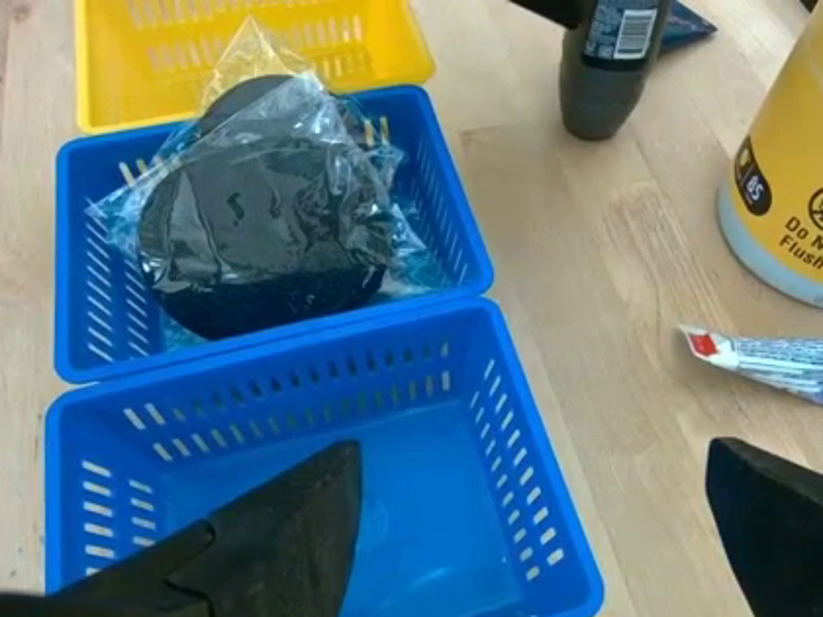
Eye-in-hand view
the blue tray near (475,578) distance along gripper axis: 96 millimeters.
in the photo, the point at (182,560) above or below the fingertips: Below.
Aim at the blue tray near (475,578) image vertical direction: Down.
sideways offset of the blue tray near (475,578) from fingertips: Left: 9 millimeters.
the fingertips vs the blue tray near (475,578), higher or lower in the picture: Higher.
